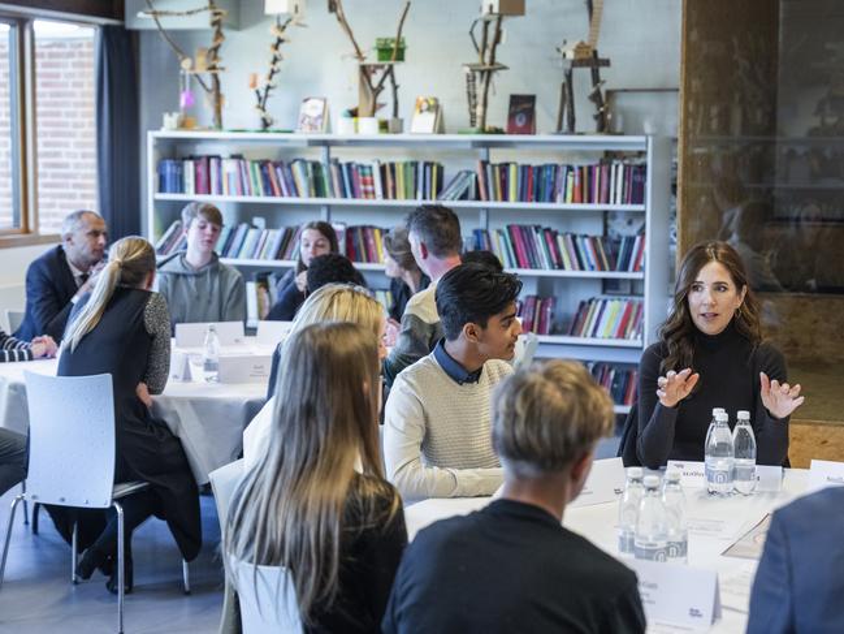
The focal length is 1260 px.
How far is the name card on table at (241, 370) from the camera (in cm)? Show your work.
Endpoints: (217, 369), (270, 367)
True span ≈ 21.9 cm
Span in the image = √((270 − 217)² + (369 − 367)²) = 53 px
Depth = focal length × true span ÷ span in the image = 1260 × 21.9 ÷ 53 = 520.6 cm
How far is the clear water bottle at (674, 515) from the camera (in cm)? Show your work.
Endpoints: (671, 469), (680, 561)
True span ≈ 20.0 cm
Span in the image = √((680 − 671)² + (561 − 469)²) = 92 px
Depth = focal length × true span ÷ span in the image = 1260 × 20.0 ÷ 92 = 273.9 cm
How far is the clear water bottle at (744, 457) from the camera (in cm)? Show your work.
Endpoints: (743, 410), (745, 495)
True span ≈ 22.6 cm
Span in the image = √((745 − 743)² + (495 − 410)²) = 85 px
Depth = focal length × true span ÷ span in the image = 1260 × 22.6 ÷ 85 = 335.0 cm
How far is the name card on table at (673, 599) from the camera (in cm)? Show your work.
Endpoints: (626, 561), (718, 617)
True span ≈ 20.0 cm
Span in the image = √((718 − 626)² + (617 − 561)²) = 108 px
Depth = focal length × true span ÷ span in the image = 1260 × 20.0 ÷ 108 = 233.3 cm
